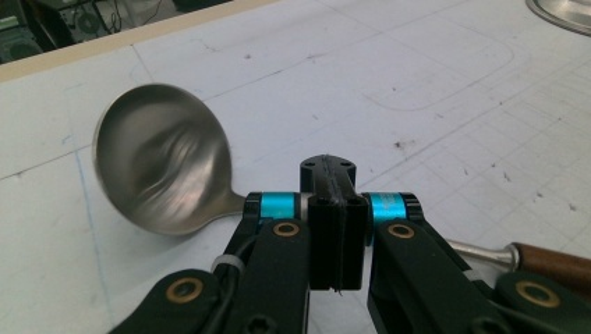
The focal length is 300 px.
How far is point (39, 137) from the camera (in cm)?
20.6
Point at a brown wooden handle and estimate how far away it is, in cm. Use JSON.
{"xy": [565, 267], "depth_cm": 11.4}
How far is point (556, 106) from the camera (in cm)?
20.0
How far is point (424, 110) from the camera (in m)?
0.204
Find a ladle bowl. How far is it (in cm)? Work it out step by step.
Location: (160, 150)
Endpoints: (134, 89), (191, 232)
Apparent size = sqrt((191 - 134)**2 + (232 - 89)**2) = 154 px
Actual size ~ 6.9 cm
Distance from the camera = focal length * actual size / apparent size = 300 * 6.9 / 154 = 13.4 cm
